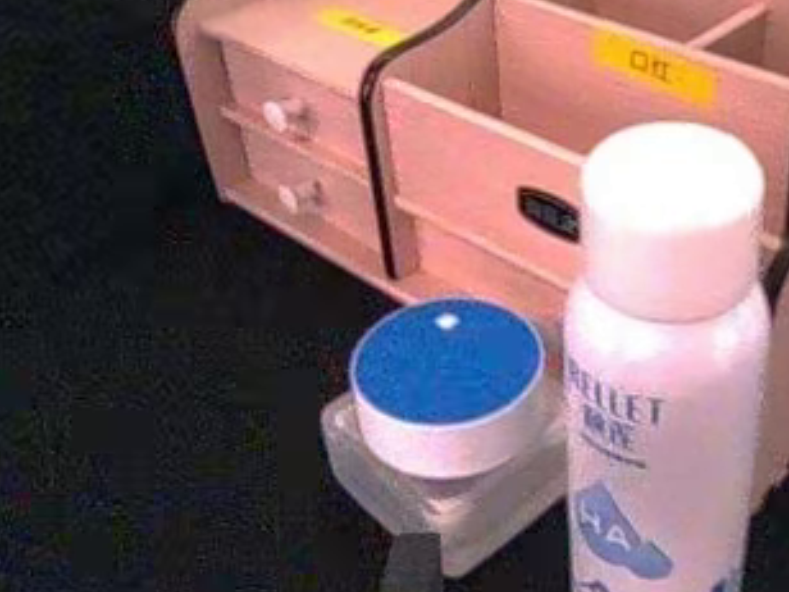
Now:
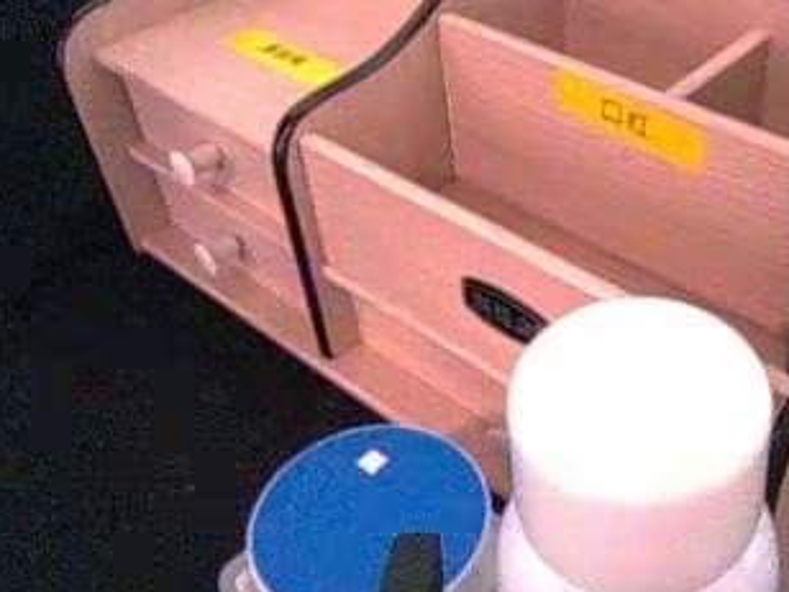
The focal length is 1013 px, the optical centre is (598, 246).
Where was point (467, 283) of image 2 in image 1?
[521, 192]
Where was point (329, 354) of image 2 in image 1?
[394, 277]
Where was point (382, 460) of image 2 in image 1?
[455, 320]
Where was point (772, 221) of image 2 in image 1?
[767, 142]
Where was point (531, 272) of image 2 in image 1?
[575, 175]
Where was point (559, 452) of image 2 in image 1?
[618, 205]
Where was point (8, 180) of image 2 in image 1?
[107, 145]
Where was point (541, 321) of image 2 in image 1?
[582, 216]
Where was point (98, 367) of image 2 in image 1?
[197, 287]
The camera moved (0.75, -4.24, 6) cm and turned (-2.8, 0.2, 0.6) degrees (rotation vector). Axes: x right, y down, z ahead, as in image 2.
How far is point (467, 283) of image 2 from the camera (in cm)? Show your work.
In image 1: (521, 192)
Lens distortion: small
Corrected for the turn = (521, 192) rotated by (2.8, -0.2, -0.6) degrees = (516, 143)
Disparity in y = 143 − 283 = -140 px
Pixels from centre = 143 − 246 = -103 px
Depth = (focal length × move down − pixels from centre × move ahead) ÷ disparity = (1013 × (-4.24) − (-103) × 6) ÷ (-140) = (-4295.12 − (-618)) ÷ (-140) = -3677.12 ÷ (-140) = 26.3 cm
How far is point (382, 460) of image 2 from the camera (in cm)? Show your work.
In image 1: (455, 320)
Lens distortion: small
Corrected for the turn = (455, 320) rotated by (2.8, -0.2, -0.6) degrees = (452, 272)
Disparity in y = 272 − 460 = -188 px
Pixels from centre = 272 − 246 = 26 px
Depth = (focal length × move down − pixels from centre × move ahead) ÷ disparity = (1013 × (-4.24) − 26 × 6) ÷ (-188) = (-4295.12 − 156) ÷ (-188) = -4451.12 ÷ (-188) = 23.7 cm
